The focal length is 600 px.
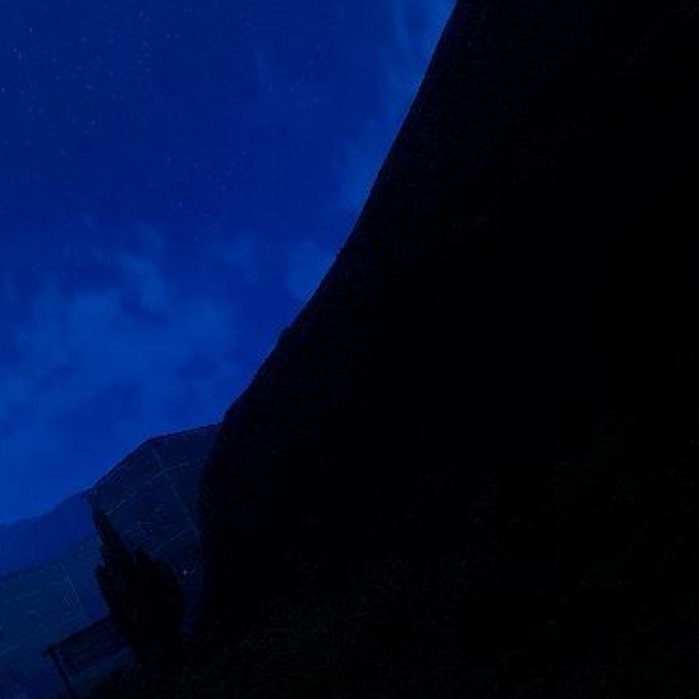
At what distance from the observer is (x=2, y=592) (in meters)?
51.1

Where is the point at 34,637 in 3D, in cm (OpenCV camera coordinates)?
(-2998, 2734, 5098)

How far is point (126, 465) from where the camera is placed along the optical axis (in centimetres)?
3825

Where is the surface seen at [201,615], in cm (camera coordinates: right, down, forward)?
(-393, 705, 1475)

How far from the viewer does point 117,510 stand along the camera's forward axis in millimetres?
38920

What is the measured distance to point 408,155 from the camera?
15920 mm

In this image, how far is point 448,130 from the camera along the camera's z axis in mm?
15213

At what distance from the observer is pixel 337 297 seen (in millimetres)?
15893

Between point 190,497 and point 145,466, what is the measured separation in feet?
11.8

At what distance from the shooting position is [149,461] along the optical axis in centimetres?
3732

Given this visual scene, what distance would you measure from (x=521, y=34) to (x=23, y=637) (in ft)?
196

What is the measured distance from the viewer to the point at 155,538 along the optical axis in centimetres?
3747

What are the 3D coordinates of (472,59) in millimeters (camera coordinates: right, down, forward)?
(2639, -6373, 15102)

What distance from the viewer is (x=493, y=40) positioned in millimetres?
14648
